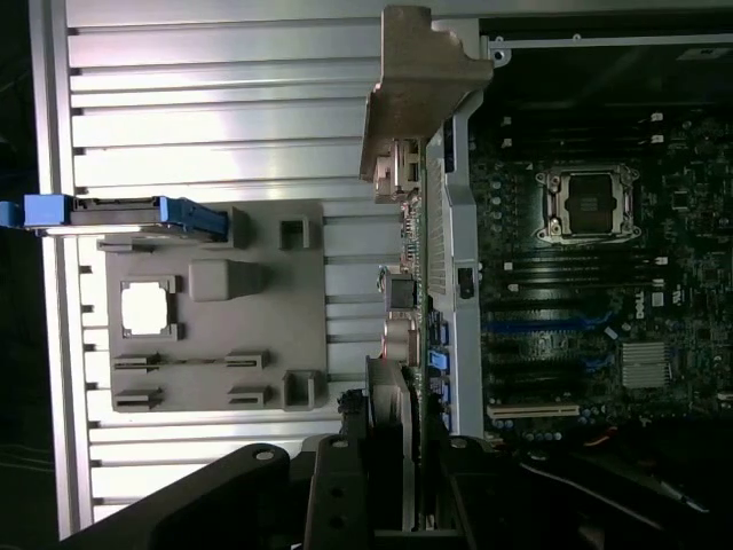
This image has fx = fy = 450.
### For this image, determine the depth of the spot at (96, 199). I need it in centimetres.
30.0 cm

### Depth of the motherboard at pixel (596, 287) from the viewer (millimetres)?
435 mm

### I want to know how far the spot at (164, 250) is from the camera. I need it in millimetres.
446 mm

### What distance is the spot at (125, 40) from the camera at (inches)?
17.7 in

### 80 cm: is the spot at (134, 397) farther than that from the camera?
No

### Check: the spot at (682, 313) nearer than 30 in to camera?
Yes

